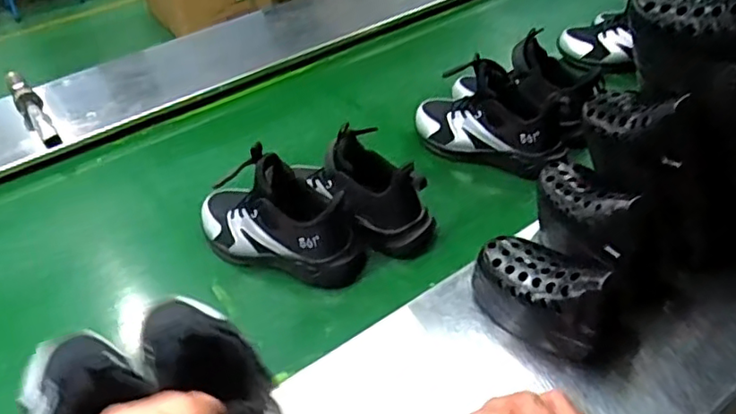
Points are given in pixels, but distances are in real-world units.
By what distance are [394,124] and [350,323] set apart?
1.131 feet

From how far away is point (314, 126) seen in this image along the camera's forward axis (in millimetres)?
877

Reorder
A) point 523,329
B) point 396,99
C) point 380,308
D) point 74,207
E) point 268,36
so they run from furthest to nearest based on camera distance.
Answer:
point 268,36 → point 396,99 → point 74,207 → point 380,308 → point 523,329

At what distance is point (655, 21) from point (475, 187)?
312mm

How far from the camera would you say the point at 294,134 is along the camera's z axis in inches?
34.21

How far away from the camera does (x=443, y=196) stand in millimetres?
744

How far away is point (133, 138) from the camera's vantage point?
900 mm

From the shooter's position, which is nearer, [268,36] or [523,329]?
[523,329]

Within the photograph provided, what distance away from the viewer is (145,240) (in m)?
0.712

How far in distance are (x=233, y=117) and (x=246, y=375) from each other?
589 mm

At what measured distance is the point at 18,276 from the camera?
26.78 inches

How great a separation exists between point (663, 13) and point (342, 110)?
1.576ft

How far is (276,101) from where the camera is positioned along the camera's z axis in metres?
0.935

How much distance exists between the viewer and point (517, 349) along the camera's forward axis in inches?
20.25

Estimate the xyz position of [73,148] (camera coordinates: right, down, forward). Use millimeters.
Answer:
(-433, -86, 889)

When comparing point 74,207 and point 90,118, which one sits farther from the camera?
point 90,118

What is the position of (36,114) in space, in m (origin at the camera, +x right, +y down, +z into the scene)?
(-0.482, -0.135, 0.879)

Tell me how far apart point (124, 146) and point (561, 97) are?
60.6 centimetres

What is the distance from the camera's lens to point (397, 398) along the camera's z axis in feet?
1.882

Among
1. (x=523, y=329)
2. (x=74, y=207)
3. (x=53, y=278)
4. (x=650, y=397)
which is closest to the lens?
(x=650, y=397)

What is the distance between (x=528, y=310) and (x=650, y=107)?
0.194 meters

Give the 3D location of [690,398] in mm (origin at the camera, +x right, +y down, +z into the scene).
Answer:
(241, 143, 452)
